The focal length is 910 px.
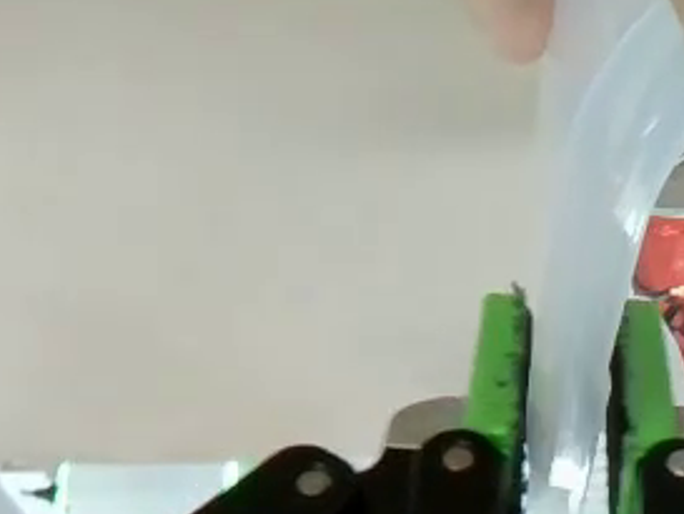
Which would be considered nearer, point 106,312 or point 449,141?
point 449,141

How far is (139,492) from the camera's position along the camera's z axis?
0.671 metres

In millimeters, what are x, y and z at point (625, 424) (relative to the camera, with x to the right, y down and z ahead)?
(39, 24, 122)

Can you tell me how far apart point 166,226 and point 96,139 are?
0.056m

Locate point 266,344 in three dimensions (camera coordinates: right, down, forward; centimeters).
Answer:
(-4.1, 4.7, 48.3)

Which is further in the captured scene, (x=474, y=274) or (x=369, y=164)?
(x=474, y=274)

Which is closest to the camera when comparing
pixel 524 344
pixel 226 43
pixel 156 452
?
pixel 524 344

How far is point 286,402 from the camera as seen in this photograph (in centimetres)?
51.5

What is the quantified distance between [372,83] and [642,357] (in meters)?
0.262

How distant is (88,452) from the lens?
55.2 centimetres

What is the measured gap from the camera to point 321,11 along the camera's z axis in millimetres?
352

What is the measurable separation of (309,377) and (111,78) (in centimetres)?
20.5

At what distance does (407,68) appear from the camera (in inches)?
14.52

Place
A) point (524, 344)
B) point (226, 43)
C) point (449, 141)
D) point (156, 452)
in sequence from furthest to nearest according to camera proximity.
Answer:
point (156, 452), point (449, 141), point (226, 43), point (524, 344)

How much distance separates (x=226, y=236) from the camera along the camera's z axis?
431 mm

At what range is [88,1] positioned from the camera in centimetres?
34.8

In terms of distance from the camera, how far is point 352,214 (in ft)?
1.383

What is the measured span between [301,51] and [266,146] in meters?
0.051

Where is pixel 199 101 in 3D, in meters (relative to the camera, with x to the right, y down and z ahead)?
(-0.062, -0.064, 0.381)

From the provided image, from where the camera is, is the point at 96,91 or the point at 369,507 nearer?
the point at 369,507

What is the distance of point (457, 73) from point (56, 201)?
196mm

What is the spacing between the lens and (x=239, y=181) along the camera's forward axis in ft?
1.342

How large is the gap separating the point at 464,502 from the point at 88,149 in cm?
32.7
